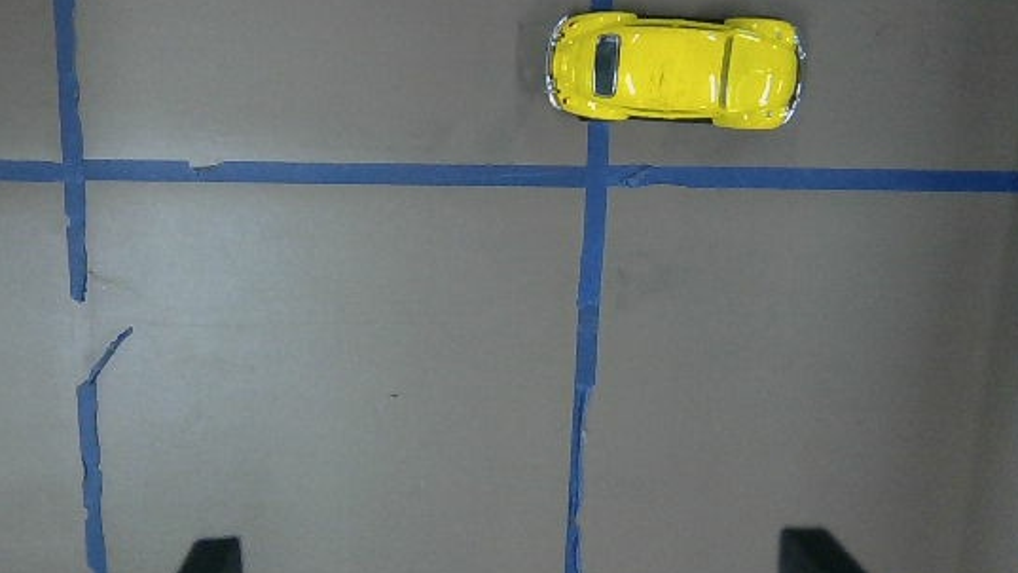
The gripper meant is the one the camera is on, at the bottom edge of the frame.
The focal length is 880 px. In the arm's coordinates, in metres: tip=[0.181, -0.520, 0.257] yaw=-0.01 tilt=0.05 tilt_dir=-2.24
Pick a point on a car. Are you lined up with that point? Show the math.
Car: pixel (615, 63)
Where the gripper would land: (483, 281)
Offset right in the picture ≈ 0.057 m
Offset up in the picture ≈ 0.101 m
Picture right, in the arm's axes = (cos(yaw), sin(yaw)) = (cos(-0.01), sin(-0.01)) = (1.000, -0.010)
Picture up, in the arm's axes = (-sin(yaw), cos(yaw)) = (0.010, 1.000)
Move = offset right × picture right + offset up × picture up = 0.057 × (1.000, -0.010) + 0.101 × (0.010, 1.000) = (0.058, 0.100) m
Target = tip + move = (0.181, -0.520) + (0.058, 0.100) = (0.239, -0.420) m
Distance to move = √(0.058² + 0.100²) = 0.116 m
Lined up (within 0.02 m)? 0.116 ≥ 0.02, so no
